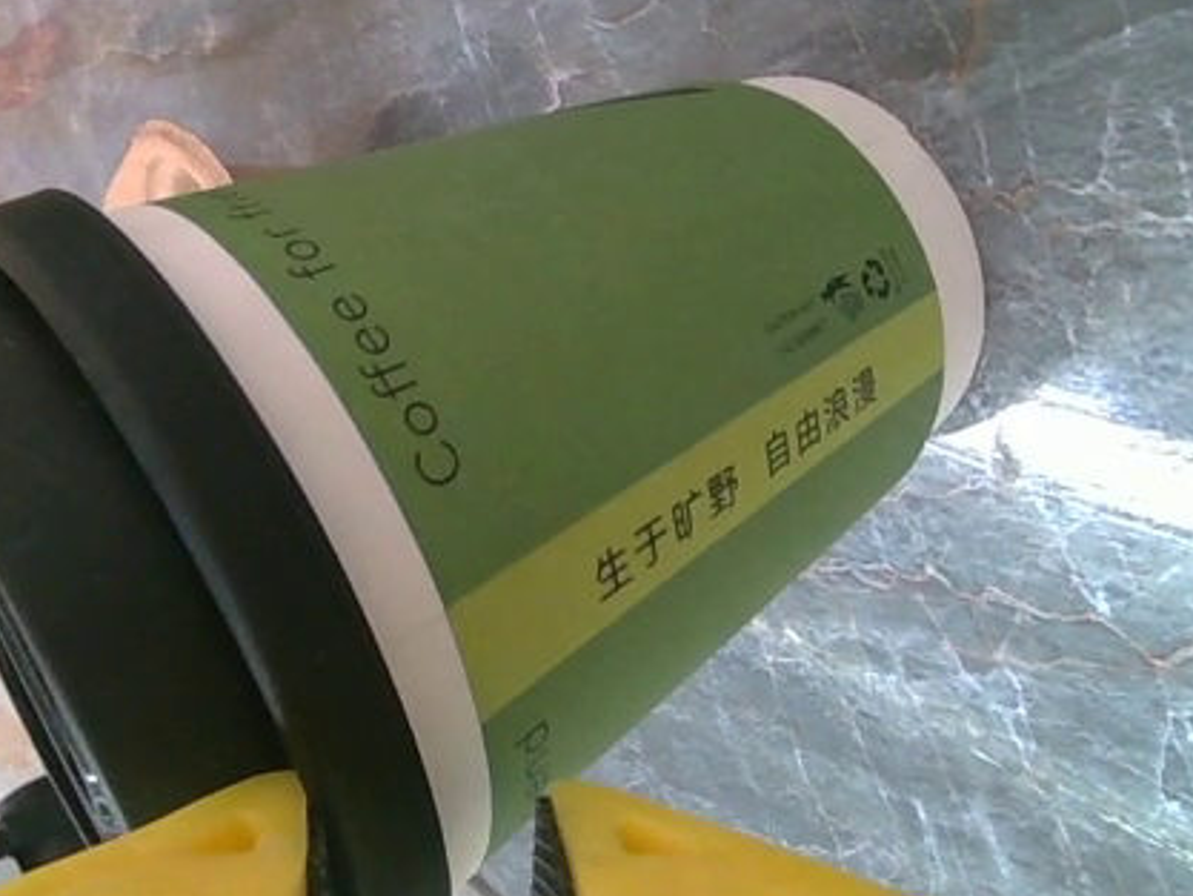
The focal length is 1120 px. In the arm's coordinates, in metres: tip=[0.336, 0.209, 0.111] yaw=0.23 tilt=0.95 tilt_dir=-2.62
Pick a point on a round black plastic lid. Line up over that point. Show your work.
Round black plastic lid: at (187, 568)
Going straight down, the gripper lands at: (514, 794)
Error right in the image ≈ -0.020 m
Error up in the image ≈ 0.022 m
Image right, in the arm's axes = (cos(yaw), sin(yaw)) = (cos(0.23), sin(0.23)) = (0.974, 0.228)
Image up, in the arm's axes = (-sin(yaw), cos(yaw)) = (-0.228, 0.974)
Move = error right × image right + error up × image up = -0.020 × (0.974, 0.228) + 0.022 × (-0.228, 0.974) = (-0.024, 0.017) m
Target = tip + move = (0.336, 0.209) + (-0.024, 0.017) = (0.312, 0.226) m
Length of the move = √((-0.024)² + 0.017²) = 0.029 m
Already lined up (within 0.02 m)? 0.029 ≥ 0.02, so no
